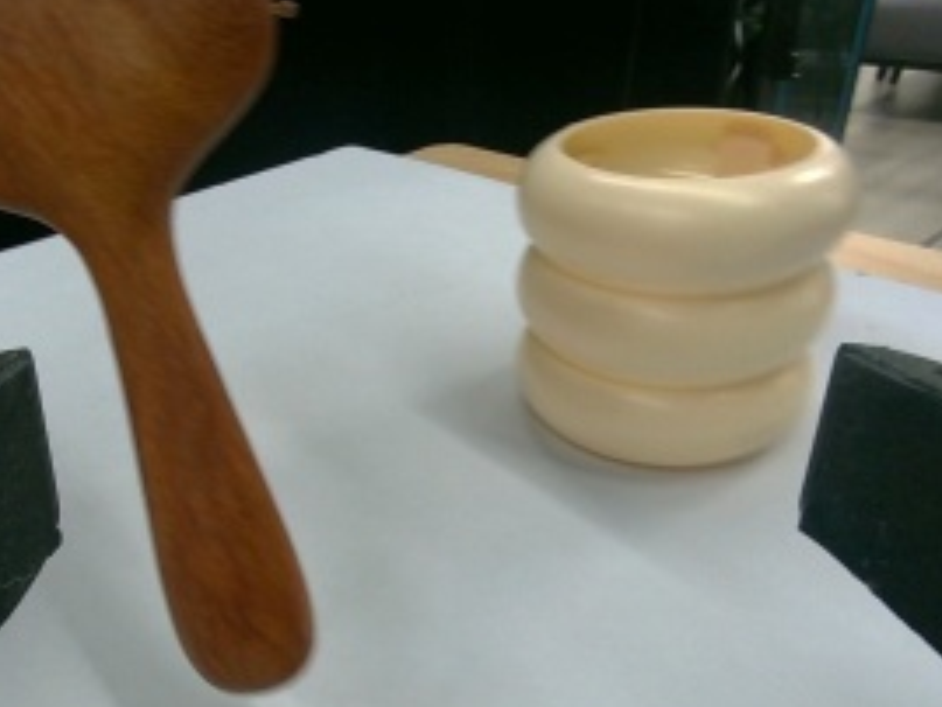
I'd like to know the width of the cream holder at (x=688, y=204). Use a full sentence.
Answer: The real width of the cream holder at (x=688, y=204) is roughly 0.097 metres.
